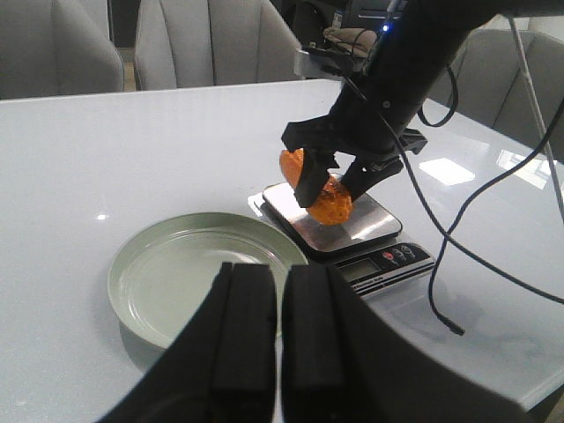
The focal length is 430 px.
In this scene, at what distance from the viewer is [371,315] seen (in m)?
0.087

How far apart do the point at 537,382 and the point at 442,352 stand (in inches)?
3.37

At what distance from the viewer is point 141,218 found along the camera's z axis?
53.1cm

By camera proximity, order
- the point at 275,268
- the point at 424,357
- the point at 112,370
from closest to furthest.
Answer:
1. the point at 424,357
2. the point at 112,370
3. the point at 275,268

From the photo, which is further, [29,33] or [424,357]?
[29,33]

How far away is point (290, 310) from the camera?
0.313 feet

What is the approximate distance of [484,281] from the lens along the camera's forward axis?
0.513 meters

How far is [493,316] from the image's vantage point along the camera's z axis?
467 millimetres

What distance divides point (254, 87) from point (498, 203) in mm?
562

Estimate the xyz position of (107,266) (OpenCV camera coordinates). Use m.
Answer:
(-0.183, 0.078, 0.453)

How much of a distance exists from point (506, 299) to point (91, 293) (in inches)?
17.49

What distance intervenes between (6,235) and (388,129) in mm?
419

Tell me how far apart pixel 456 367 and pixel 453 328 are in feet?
0.150

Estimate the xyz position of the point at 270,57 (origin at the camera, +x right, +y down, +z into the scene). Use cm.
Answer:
(-3.4, -38.1, 123.1)

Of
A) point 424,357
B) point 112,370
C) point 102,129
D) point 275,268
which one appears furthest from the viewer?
point 102,129

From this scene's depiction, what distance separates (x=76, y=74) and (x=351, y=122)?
33.28 inches

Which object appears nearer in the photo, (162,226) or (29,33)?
(162,226)

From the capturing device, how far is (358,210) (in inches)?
21.25

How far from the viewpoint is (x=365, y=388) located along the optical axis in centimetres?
6.8

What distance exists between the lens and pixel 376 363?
0.071 meters

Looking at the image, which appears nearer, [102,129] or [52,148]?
[52,148]

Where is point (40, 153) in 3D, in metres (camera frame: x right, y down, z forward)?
(-0.351, -0.055, 0.630)

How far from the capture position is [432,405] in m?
0.061
